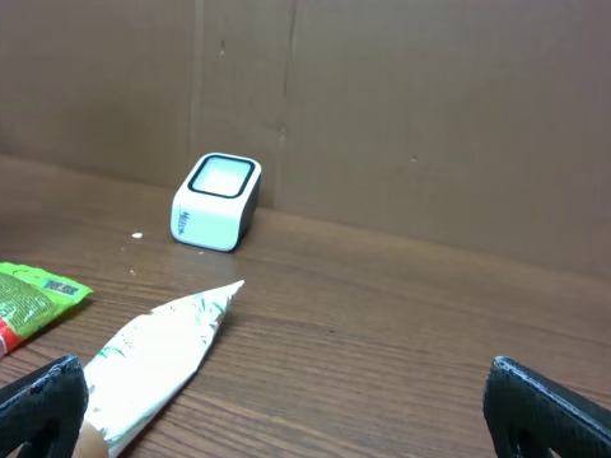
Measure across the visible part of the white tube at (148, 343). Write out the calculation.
Real size ≈ 6.1 cm
Edges: (128, 324), (187, 379)
Size in pixels = √((187 − 128)² + (379 − 324)²) = 81 px
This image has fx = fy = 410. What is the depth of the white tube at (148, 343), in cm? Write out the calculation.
Distance from the camera = focal length × real size ÷ size in pixels = 410 × 6.1 ÷ 81 = 30.9 cm
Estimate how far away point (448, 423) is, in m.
0.320
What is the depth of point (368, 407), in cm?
32.4
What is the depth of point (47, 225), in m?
0.528
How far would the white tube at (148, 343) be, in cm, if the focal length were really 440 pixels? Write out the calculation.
Distance from the camera = focal length × real size ÷ size in pixels = 440 × 6.1 ÷ 81 = 33.1 cm
